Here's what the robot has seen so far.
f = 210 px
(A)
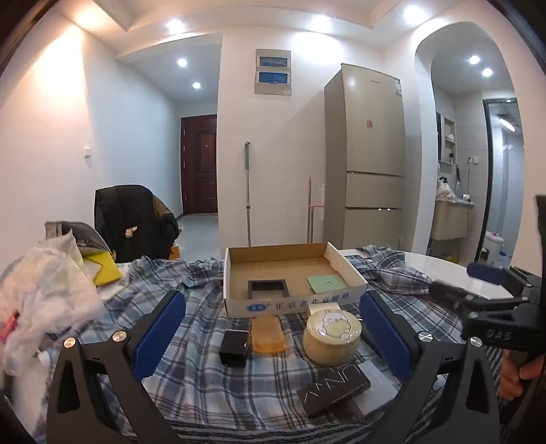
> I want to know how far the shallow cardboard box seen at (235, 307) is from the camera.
About 11.7 inches.
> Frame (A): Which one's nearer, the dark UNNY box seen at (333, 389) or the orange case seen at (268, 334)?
The dark UNNY box.
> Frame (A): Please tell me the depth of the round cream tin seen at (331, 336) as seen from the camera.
About 8.3 inches.
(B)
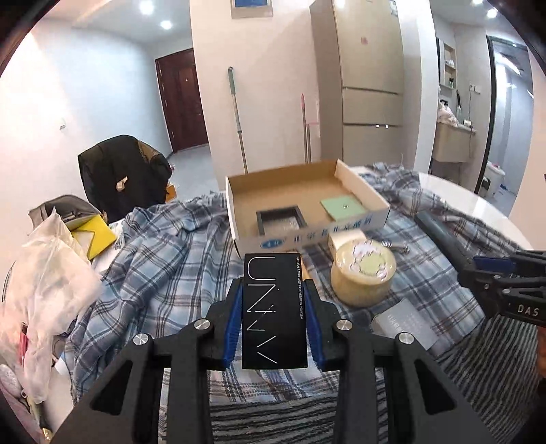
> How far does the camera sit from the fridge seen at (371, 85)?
About 39.7 inches.
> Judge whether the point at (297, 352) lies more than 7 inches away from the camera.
Nope.
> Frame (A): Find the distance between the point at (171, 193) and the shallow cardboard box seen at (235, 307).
About 153.6 inches.
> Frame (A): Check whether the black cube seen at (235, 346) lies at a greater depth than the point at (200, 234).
Nope.
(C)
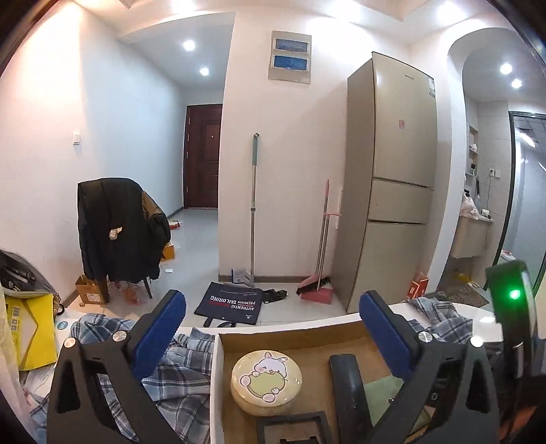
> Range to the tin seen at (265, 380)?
About 6.4 inches.
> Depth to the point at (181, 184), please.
About 153.1 inches.
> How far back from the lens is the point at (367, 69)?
About 36.7 inches.
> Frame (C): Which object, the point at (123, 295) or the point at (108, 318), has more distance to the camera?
The point at (123, 295).
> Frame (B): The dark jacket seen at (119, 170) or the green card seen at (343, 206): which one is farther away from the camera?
The dark jacket.
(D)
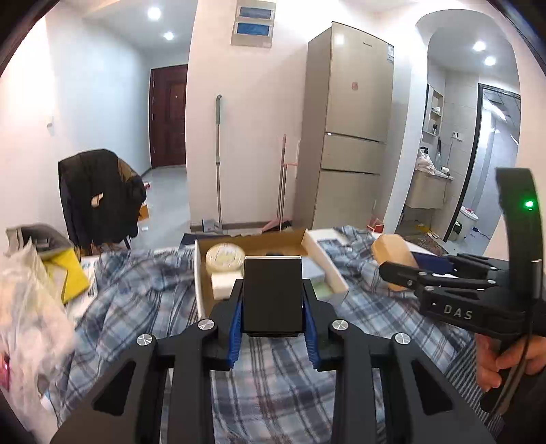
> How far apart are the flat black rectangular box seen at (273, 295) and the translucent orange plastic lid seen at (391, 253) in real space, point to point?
About 5.7 inches.
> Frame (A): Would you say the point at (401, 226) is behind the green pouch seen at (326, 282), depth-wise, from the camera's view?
Yep.
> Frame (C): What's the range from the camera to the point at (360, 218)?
About 49.1 inches.
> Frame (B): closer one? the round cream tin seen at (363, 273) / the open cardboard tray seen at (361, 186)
The round cream tin.
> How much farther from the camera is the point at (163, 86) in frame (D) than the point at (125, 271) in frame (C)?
75.2 inches.
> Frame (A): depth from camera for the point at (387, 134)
About 49.0 inches.
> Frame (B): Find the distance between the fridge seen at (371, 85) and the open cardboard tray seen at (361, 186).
About 46.5 inches.
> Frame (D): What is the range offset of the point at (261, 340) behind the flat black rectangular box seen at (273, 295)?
About 7.0 inches.
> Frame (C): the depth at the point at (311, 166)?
About 58.8 inches.
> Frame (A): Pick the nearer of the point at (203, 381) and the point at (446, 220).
The point at (203, 381).
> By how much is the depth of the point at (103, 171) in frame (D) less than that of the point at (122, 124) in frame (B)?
37.8 inches.
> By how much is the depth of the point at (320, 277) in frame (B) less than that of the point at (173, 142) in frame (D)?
132.5 inches.
